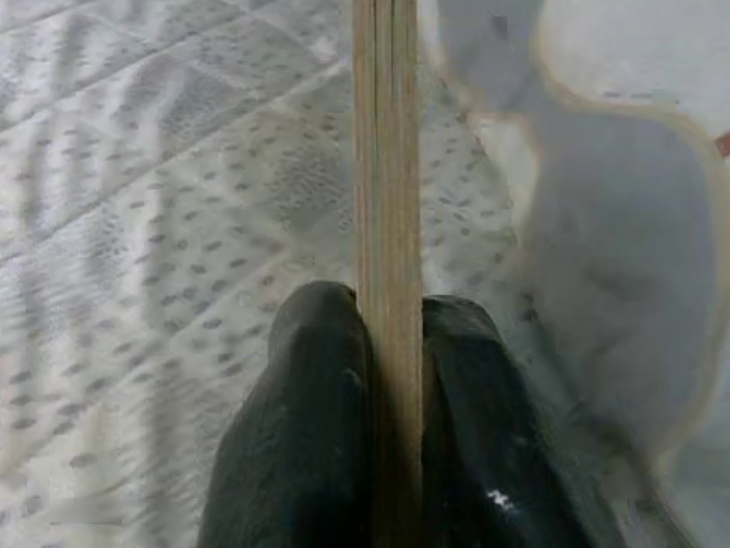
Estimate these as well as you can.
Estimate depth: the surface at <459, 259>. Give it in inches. approx. 14 inches
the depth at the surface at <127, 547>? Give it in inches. approx. 9 inches
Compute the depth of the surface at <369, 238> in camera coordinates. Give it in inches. approx. 3 inches
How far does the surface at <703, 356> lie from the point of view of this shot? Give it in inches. approx. 9 inches
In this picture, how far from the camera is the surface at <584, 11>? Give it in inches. approx. 13 inches
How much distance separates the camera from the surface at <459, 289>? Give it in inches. approx. 14 inches
